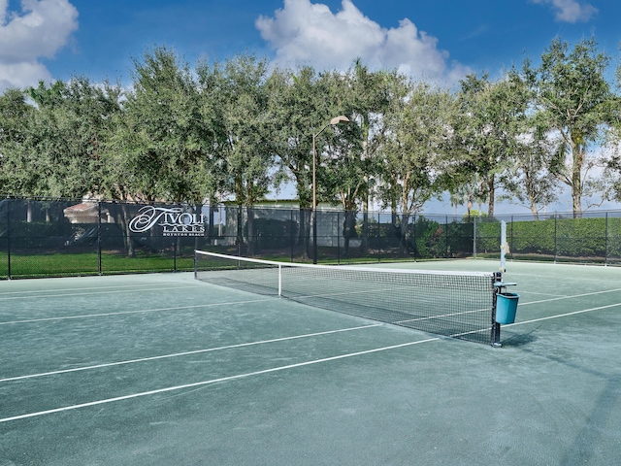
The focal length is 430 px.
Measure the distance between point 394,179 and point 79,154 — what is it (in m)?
19.8

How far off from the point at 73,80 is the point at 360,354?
2648 cm

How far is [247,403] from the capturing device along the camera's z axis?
4027mm

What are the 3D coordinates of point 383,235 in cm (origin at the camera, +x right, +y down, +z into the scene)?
(429, 14, 2544)

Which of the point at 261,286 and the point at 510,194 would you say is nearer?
the point at 261,286

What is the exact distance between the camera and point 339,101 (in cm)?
2503

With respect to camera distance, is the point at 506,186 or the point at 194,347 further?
the point at 506,186

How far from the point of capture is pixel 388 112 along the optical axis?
2923 cm

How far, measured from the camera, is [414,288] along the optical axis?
1309 centimetres

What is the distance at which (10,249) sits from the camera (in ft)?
49.9

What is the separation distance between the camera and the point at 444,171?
101 feet

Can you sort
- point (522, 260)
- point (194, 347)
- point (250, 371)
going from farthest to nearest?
point (522, 260)
point (194, 347)
point (250, 371)

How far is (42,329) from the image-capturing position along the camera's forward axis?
730 cm

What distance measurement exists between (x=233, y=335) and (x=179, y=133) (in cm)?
1684

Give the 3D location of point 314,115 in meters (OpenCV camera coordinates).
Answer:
(0.24, -6.38, 23.50)

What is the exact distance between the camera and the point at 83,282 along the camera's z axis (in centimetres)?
1479

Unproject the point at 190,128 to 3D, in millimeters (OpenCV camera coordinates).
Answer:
(-5900, -5136, 21391)

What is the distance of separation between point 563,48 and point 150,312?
1300 inches

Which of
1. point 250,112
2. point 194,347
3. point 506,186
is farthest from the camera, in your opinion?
point 506,186

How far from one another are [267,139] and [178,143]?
445 cm

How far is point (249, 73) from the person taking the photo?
2341cm

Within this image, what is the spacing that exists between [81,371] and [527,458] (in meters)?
4.61

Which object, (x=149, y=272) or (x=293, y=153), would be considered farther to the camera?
(x=293, y=153)
